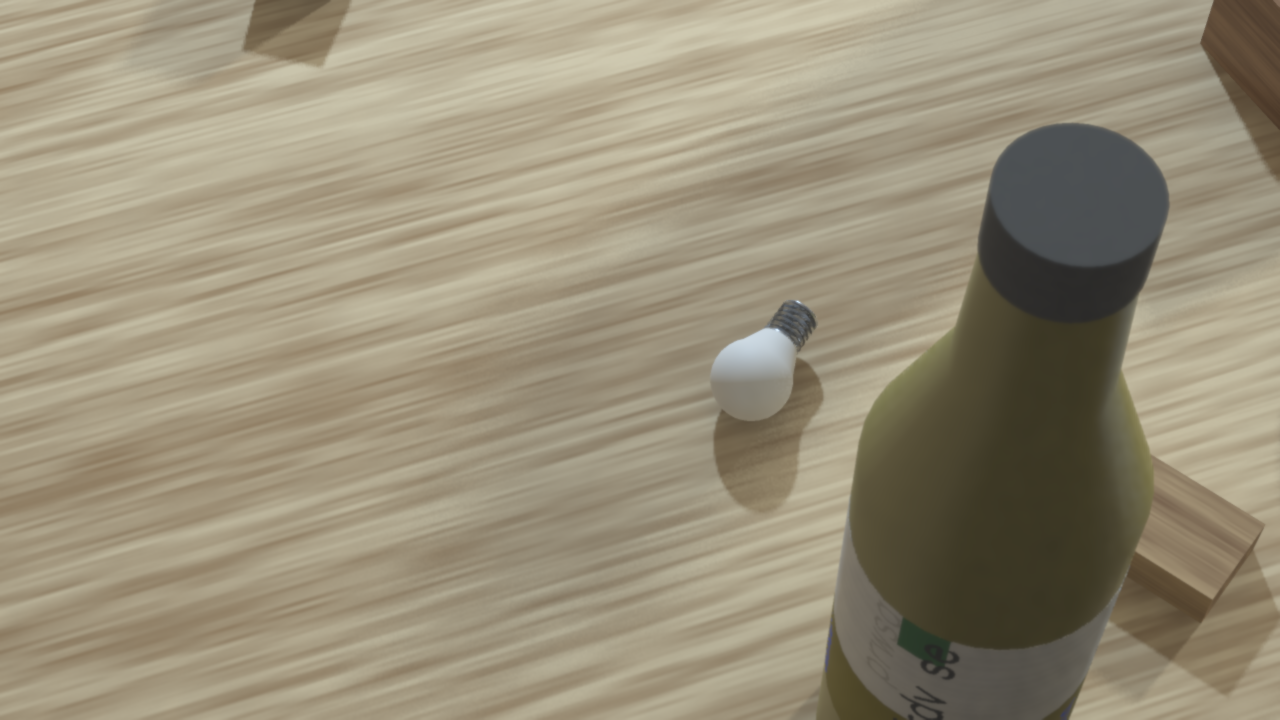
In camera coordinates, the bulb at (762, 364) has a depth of 61 cm.
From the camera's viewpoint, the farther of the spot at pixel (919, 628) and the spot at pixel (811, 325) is the spot at pixel (811, 325).
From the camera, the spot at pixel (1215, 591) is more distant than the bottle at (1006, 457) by 16 cm.
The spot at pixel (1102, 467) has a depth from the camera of 43 cm.
